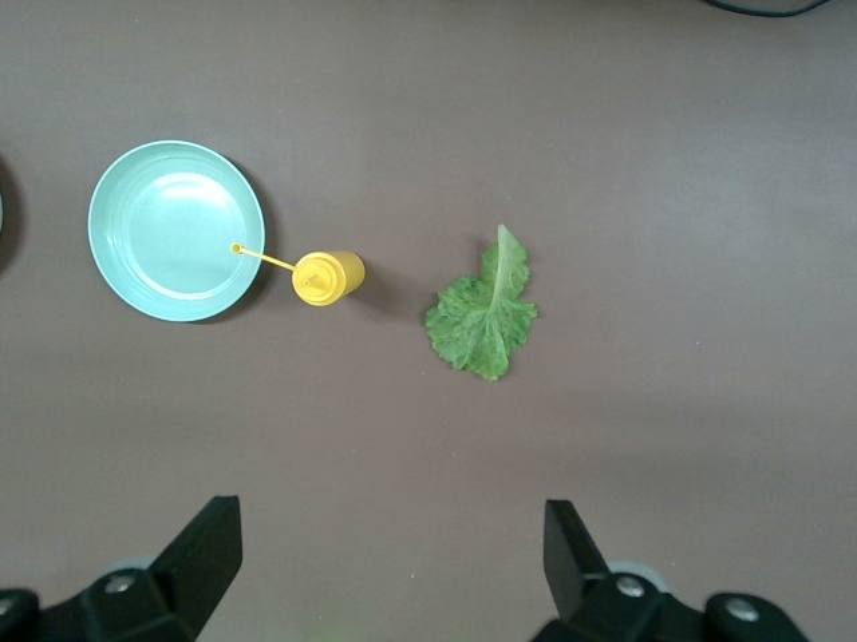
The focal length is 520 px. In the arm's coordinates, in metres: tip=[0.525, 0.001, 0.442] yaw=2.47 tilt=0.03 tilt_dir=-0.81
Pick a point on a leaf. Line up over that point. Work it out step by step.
Leaf: pixel (477, 321)
Going straight down, the gripper lands at: (430, 332)
Error right in the picture ≈ 0.053 m
Error up in the picture ≈ 0.013 m
Picture right, in the arm's axes = (cos(yaw), sin(yaw)) = (cos(2.47), sin(2.47)) = (-0.783, 0.622)
Picture up, in the arm's axes = (-sin(yaw), cos(yaw)) = (-0.622, -0.783)
Move = error right × picture right + error up × picture up = 0.053 × (-0.783, 0.622) + 0.013 × (-0.622, -0.783) = (-0.050, 0.023) m
New position = tip + move = (0.525, 0.001) + (-0.050, 0.023) = (0.475, 0.024) m
Distance to move = √((-0.050)² + 0.023²) = 0.055 m
Lined up before the move (within 0.02 m)? 0.055 ≥ 0.02, so no
